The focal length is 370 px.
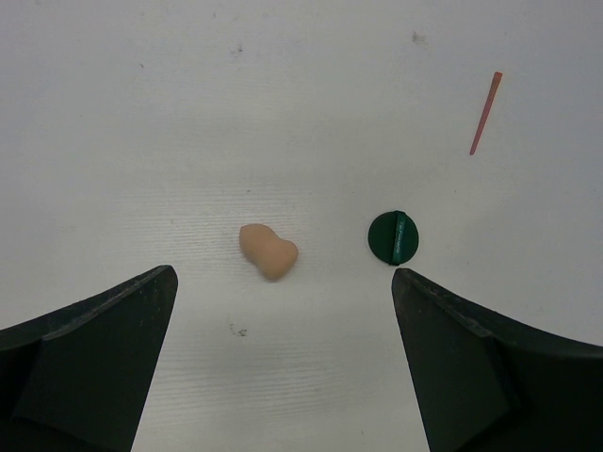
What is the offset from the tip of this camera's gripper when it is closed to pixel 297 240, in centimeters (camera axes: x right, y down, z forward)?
(0.5, -0.9, 19.7)

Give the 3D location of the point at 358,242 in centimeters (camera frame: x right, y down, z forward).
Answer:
(5.9, 1.0, 35.5)

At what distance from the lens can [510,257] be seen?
0.38m

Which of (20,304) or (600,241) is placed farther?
(600,241)

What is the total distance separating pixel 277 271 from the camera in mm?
313

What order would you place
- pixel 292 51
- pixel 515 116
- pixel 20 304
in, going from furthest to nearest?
1. pixel 515 116
2. pixel 292 51
3. pixel 20 304

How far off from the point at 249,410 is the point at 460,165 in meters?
0.32

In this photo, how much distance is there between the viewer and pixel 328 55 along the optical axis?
37.7 centimetres

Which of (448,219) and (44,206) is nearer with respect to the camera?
(44,206)

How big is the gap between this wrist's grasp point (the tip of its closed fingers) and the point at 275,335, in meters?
0.20

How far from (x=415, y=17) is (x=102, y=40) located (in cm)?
32.3

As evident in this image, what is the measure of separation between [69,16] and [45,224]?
199 mm

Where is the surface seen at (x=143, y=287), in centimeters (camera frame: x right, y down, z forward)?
(-5.0, 1.8, 12.0)

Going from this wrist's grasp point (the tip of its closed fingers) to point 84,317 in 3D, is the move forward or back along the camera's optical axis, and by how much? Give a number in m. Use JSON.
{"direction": "back", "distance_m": 0.060}

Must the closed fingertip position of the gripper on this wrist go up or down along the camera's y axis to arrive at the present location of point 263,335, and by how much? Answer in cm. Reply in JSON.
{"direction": "down", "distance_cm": 7.6}

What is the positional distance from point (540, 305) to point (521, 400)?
14.79 inches

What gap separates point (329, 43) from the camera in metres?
0.38

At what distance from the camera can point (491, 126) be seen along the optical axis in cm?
39.3

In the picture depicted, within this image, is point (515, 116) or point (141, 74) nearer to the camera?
point (141, 74)

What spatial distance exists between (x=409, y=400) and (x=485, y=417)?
0.30 meters

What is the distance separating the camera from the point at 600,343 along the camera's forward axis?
377 mm

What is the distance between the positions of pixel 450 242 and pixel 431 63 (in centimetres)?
19.4

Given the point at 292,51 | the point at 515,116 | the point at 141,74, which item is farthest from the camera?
the point at 515,116

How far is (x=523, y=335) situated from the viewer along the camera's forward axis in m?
0.08

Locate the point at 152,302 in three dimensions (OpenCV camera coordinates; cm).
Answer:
(-5.0, 2.4, 12.6)

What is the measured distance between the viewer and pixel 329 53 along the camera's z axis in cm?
37.7

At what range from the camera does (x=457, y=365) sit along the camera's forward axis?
91 mm
